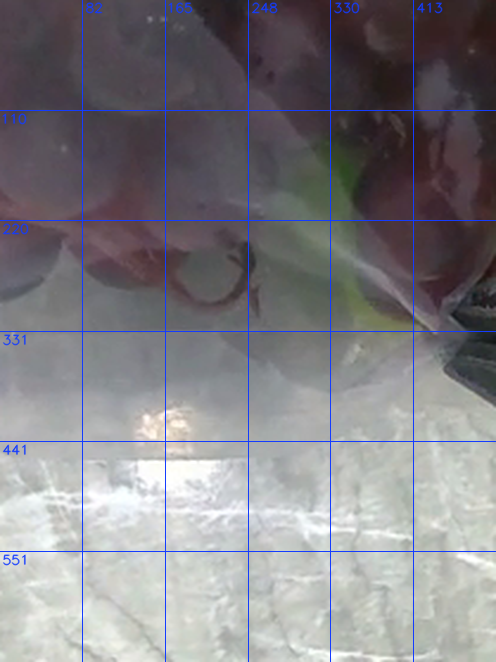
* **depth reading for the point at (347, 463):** 19.7 centimeters
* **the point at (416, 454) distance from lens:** 20.4 centimeters
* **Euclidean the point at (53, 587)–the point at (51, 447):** 2.6 centimeters
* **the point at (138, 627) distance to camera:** 18.0 centimeters
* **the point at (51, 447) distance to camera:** 16.9 centimeters
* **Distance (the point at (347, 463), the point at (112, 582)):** 5.3 centimeters
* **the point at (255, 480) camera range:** 18.9 centimeters
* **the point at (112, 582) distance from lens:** 17.8 centimeters
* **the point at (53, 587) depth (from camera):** 17.4 centimeters
